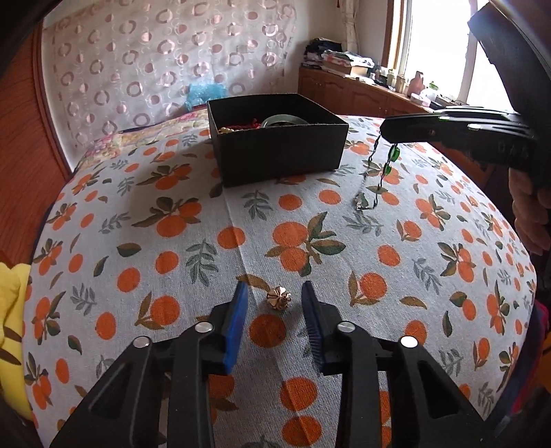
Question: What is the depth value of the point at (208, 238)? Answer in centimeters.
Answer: 15.6

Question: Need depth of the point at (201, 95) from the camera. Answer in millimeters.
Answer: 1521

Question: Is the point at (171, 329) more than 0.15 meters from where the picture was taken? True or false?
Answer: false

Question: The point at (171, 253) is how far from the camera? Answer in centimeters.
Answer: 14.5

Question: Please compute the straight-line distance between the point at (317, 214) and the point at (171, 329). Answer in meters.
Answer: 0.141

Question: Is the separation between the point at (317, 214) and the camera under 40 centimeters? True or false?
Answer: true

